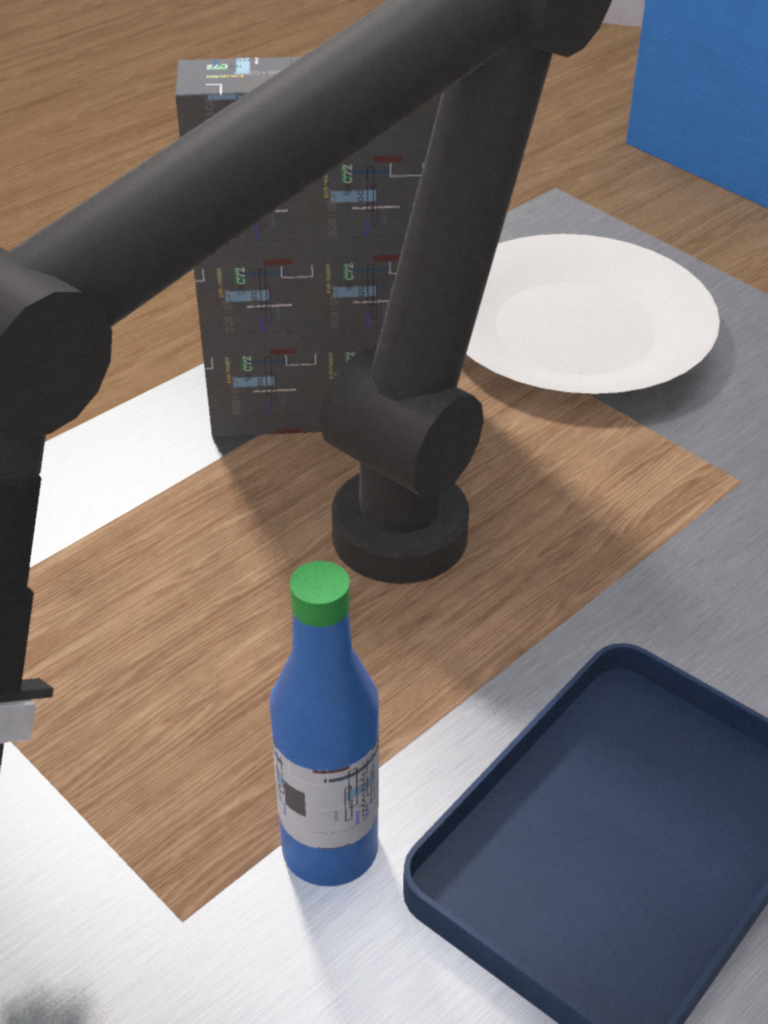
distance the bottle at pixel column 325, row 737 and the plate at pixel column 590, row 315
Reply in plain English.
~25.6 inches

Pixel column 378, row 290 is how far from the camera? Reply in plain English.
Around 40.8 inches.

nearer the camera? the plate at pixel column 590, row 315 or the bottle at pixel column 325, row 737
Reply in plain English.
The nearer one is the bottle.

